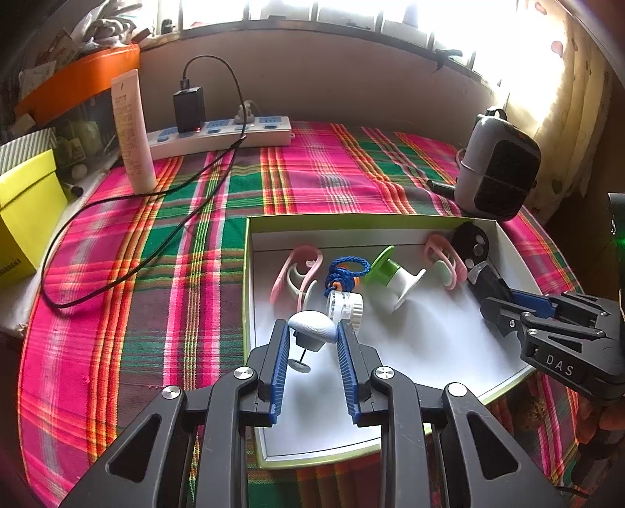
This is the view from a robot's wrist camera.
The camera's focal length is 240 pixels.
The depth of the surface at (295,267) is 6.2 inches.
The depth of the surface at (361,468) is 3.8 inches.
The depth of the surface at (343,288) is 5.9 inches.
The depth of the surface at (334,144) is 13.2 inches.
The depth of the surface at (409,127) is 19.1 inches.
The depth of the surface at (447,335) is 6.0 inches.
